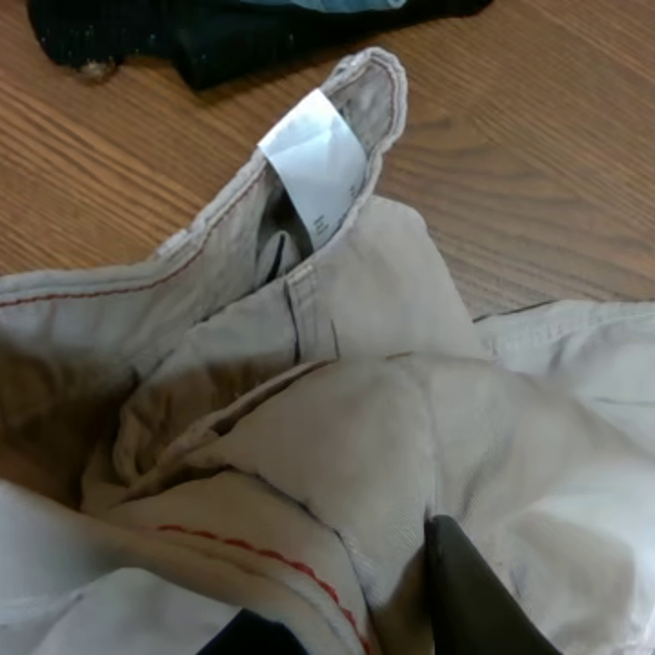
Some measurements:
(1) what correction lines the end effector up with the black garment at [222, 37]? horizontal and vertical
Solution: 8.6 cm left, 7.4 cm up
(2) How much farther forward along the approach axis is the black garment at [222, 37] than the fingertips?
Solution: 27.1 cm
